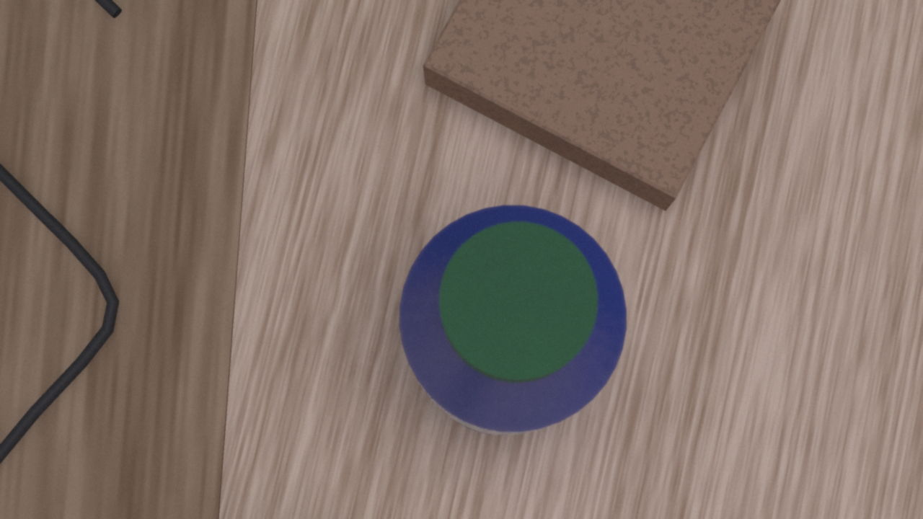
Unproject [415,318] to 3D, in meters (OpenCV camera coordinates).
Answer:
(-0.009, 0.012, 0.311)

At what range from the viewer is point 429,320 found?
30.5cm

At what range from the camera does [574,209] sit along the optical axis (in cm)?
40.6

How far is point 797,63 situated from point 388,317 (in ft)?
0.432

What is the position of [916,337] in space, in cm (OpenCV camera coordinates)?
(12.2, 2.1, 40.2)

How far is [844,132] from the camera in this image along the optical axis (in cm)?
40.9

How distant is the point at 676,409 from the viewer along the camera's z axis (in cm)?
40.0

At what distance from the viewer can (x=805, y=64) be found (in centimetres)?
41.1

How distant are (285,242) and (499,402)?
0.392ft

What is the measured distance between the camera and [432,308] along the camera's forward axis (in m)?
0.304

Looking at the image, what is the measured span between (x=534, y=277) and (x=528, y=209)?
0.128ft

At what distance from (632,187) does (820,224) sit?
53mm

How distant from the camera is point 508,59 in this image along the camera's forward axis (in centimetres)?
38.9

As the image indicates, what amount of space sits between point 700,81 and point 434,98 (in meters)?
0.073

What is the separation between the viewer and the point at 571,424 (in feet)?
1.310

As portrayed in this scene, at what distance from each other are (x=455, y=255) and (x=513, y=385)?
3.2 centimetres

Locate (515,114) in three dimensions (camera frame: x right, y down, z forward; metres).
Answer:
(0.014, -0.038, 0.388)

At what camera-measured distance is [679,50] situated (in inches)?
15.32
